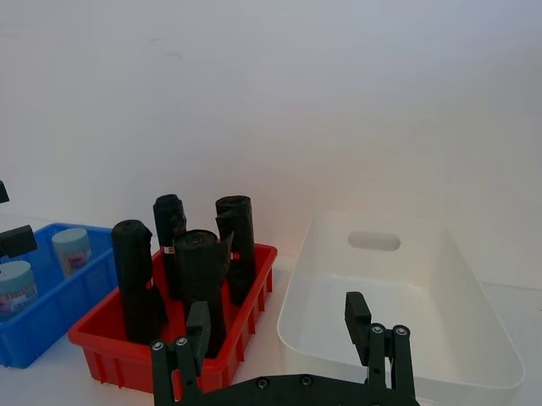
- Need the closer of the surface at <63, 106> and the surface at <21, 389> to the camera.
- the surface at <21, 389>
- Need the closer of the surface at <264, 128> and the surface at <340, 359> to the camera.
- the surface at <340, 359>
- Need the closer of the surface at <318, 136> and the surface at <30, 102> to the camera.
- the surface at <318, 136>
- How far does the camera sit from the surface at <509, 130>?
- 453 millimeters
